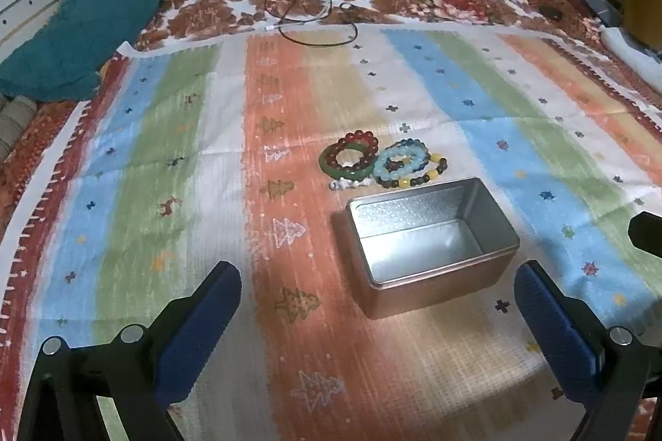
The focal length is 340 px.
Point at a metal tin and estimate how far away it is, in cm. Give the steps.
Location: (431, 244)
Edges: (421, 186), (442, 301)
Size in the image = sqrt((442 - 421)**2 + (301 - 186)**2) = 117 px
True size ~ 11.0 cm
Depth = focal length * true size / size in the image = 340 * 11.0 / 117 = 32.0 cm
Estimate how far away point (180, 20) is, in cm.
72.7
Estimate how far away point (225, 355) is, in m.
0.23
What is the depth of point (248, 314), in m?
0.26
